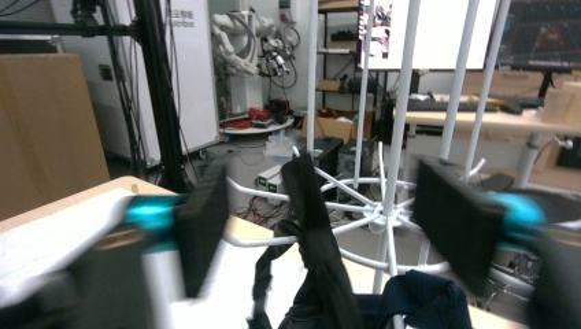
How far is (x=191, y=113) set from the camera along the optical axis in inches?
94.87

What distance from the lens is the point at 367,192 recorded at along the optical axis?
1820 mm

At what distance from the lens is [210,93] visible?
2576 millimetres

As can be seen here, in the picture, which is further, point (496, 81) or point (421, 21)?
point (496, 81)

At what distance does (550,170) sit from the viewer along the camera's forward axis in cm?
201.0

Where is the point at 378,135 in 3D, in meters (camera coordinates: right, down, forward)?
(0.762, -0.248, 2.584)

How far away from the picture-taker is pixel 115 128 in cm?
221.4

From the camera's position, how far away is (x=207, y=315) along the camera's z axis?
13.82 inches

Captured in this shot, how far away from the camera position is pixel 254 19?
302.5 centimetres

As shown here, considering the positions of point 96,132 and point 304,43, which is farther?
point 304,43

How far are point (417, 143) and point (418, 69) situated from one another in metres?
0.406

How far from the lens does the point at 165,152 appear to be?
1.439 meters

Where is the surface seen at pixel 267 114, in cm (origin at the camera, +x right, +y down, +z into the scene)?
(-24.2, -51.5, 312.5)

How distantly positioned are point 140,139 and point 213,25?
166.7cm

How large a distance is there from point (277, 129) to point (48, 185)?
1947mm

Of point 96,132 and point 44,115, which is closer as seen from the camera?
point 44,115

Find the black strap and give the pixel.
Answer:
[311, 226]

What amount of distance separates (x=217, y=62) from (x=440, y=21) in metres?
2.027
